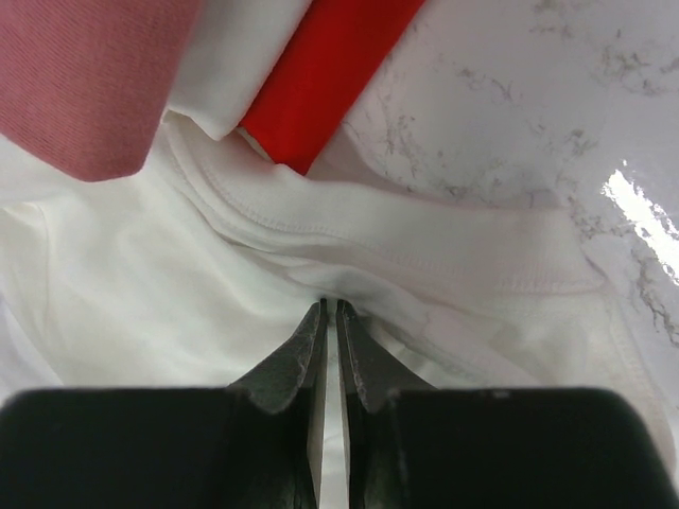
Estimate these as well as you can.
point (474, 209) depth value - 0.124m
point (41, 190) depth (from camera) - 0.183m
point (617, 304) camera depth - 0.114m
